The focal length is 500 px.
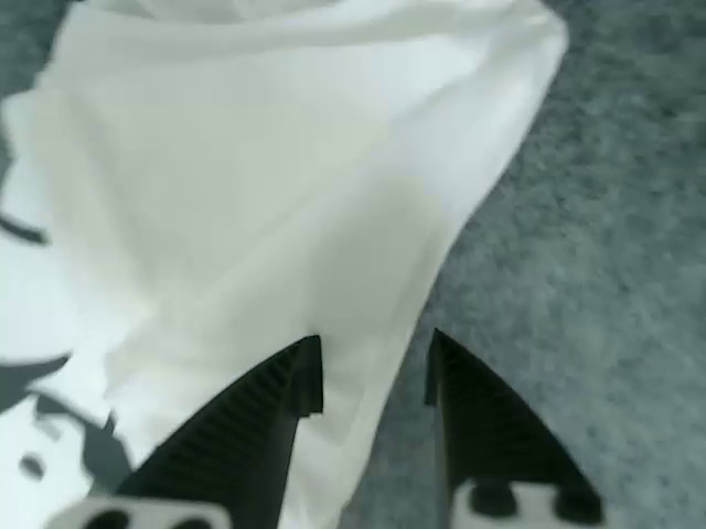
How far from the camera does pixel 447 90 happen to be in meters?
0.119

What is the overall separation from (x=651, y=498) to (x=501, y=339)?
0.257 ft

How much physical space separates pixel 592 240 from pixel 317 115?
0.266 feet

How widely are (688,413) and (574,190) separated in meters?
0.081

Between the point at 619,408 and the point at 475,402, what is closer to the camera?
the point at 475,402

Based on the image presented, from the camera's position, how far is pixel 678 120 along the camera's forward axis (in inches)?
4.90

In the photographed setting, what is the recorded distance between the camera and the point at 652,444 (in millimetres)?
156

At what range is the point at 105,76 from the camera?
4.73 inches

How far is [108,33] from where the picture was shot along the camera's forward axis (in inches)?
4.79

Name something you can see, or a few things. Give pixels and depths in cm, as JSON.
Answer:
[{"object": "bare grey felt-covered tabletop", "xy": [597, 254], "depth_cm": 13.7}, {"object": "white printed cotton shirt", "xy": [275, 187], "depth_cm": 12.8}]

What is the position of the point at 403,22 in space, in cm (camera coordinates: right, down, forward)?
(1.2, -5.7, 11.8)

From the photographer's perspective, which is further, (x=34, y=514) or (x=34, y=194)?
(x=34, y=514)

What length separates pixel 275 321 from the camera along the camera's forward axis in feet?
0.457

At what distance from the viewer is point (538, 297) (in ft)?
0.467

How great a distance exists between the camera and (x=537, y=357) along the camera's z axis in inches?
5.85

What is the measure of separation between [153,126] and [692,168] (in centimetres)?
13.7

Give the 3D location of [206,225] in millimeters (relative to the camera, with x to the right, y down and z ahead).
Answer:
(-38, -11, 131)

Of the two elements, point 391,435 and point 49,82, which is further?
point 391,435
